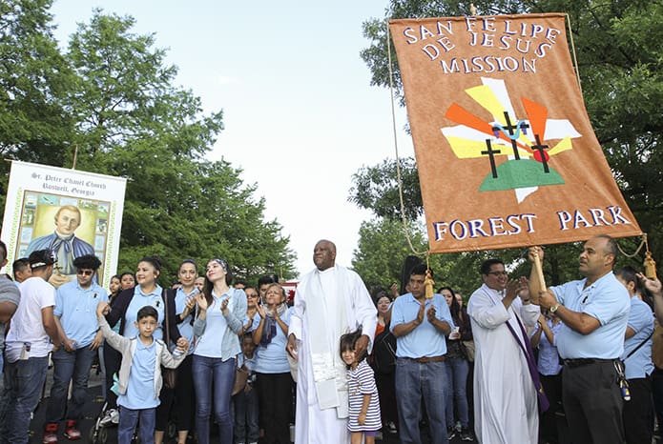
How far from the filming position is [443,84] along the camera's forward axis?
4.88 m

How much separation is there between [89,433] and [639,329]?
6.22 m

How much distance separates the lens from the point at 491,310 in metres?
4.82

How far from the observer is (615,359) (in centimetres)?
388

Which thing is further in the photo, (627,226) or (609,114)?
(609,114)

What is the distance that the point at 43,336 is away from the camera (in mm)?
5246

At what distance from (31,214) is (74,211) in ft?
2.40

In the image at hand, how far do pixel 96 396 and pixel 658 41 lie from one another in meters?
10.9

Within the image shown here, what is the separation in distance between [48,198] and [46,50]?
35.2ft

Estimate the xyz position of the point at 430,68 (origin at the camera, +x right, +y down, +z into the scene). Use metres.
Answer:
(0.90, -1.39, 4.91)

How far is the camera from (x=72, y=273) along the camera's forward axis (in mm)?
10047

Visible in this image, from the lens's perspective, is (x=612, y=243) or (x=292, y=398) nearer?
(x=612, y=243)

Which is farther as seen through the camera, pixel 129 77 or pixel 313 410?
pixel 129 77

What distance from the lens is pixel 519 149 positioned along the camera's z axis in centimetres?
468

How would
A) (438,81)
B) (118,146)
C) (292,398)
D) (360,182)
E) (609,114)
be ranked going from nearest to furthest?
(438,81)
(292,398)
(609,114)
(360,182)
(118,146)

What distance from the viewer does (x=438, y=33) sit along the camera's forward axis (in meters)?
5.04

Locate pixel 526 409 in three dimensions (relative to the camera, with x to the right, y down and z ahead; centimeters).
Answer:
(172, 165, 479)

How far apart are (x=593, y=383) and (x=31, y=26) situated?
20.6m

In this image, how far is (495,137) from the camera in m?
4.72

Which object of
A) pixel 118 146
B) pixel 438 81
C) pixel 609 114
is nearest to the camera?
pixel 438 81

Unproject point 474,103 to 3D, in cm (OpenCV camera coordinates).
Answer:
(127, -106, 482)

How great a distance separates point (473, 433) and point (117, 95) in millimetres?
18867

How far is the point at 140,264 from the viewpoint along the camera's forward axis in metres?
5.70
